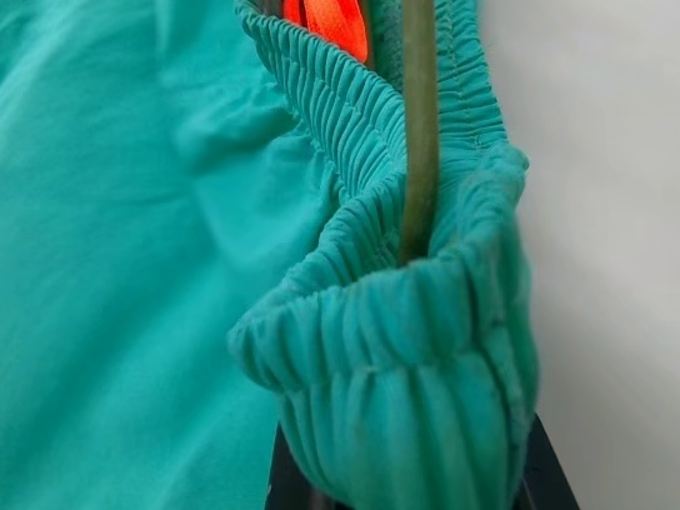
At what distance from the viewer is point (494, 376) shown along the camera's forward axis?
64 millimetres

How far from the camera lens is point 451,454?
5.9cm

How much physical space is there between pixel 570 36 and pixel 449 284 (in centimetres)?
18.2

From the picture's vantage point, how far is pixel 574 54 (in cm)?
19.5

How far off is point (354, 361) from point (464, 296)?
0.053 ft

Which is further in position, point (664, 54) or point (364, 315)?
point (664, 54)

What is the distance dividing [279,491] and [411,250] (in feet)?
0.118

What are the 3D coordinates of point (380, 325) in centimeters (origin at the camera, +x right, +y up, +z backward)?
(0.5, -0.9, -6.1)

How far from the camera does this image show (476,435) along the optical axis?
0.061 meters

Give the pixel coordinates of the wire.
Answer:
(418, 113)

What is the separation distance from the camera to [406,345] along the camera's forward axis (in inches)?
2.39

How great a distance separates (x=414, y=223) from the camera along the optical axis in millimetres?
68

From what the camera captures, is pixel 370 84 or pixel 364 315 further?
pixel 370 84

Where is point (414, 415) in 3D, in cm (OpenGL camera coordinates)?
(0.9, -2.0, -6.0)

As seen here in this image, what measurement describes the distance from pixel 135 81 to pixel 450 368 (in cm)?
17.6

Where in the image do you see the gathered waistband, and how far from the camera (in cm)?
(368,101), 10.4 cm

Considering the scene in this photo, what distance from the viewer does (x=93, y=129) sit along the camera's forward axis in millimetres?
178

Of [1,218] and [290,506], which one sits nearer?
[290,506]

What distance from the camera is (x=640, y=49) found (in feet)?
0.632
